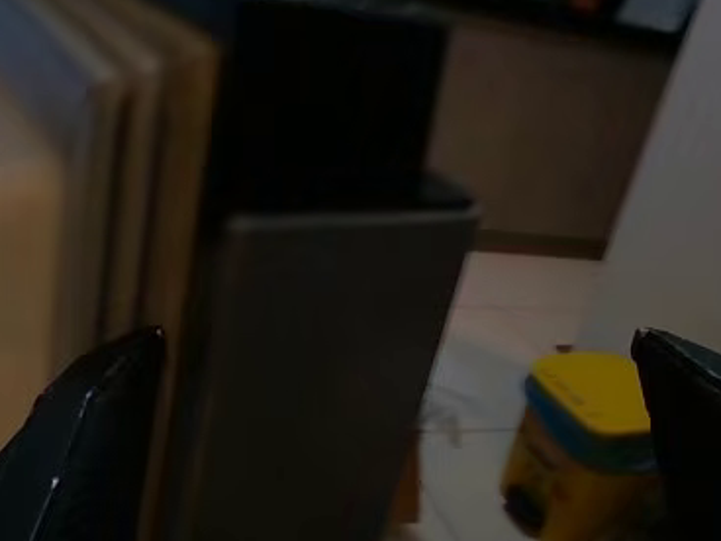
Q: Work out how far the spot at (98, 406) is from the camera's viewpoint. Roughly is fine.
A: 3in
Q: Q: distance between the spot at (159, 422) and the spot at (183, 255)? Roughly is fine.
A: 1in
Q: please estimate depth for the spot at (147, 138)
Roughly is fine.
A: 4in
